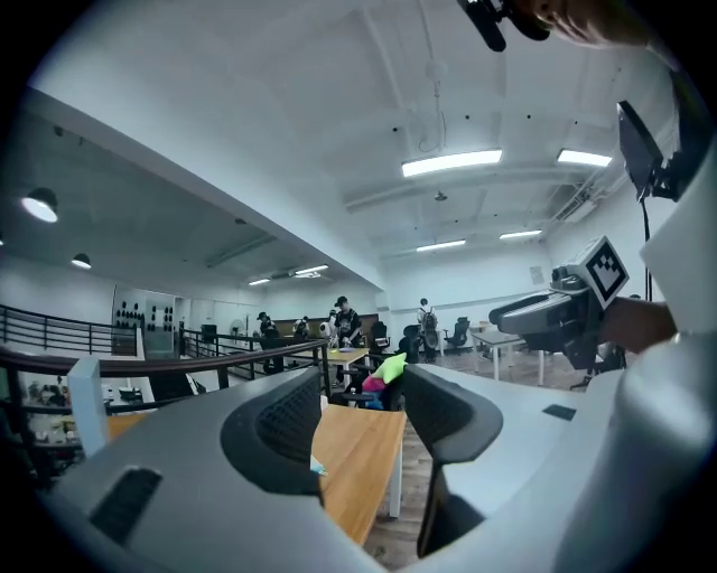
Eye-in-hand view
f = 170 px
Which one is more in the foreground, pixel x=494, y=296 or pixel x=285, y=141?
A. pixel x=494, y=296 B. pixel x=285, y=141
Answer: B
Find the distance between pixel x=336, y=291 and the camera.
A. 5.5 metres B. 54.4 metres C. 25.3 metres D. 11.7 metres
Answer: A
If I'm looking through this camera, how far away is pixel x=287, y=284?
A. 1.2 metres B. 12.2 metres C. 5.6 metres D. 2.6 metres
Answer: C
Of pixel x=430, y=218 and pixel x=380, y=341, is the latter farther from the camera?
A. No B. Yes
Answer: B
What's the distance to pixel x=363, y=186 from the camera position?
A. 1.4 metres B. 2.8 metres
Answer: B
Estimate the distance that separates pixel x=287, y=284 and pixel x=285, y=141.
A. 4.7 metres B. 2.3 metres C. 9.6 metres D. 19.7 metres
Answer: A
